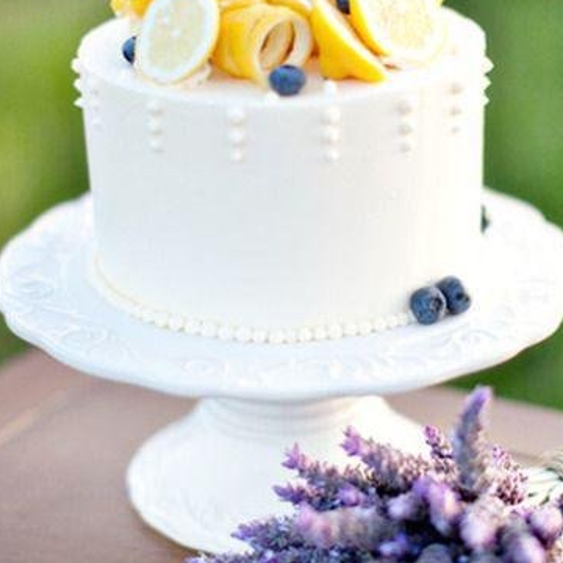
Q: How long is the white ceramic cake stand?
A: 8.8 in.
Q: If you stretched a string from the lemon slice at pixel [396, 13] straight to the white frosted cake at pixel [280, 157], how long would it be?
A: 2.8 in.
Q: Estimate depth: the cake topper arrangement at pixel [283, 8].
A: 34.5 in.
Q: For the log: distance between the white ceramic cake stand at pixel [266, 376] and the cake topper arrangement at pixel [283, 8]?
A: 5.5 in.
